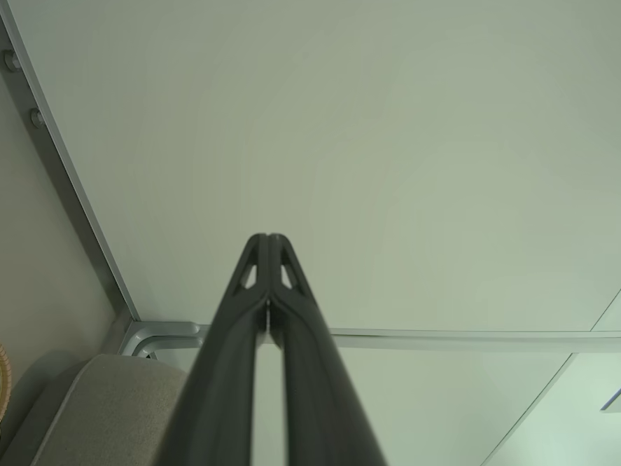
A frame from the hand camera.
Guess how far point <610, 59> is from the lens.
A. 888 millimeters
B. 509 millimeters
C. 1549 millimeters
B
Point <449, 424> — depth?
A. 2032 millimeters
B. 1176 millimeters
B
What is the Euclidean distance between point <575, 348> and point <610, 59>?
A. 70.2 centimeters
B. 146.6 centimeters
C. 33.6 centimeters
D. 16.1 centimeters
A
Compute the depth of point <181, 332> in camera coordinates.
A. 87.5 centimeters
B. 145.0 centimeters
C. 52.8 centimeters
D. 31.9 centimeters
A
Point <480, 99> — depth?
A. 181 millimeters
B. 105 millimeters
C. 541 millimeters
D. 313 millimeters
C
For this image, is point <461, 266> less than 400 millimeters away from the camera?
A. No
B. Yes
A
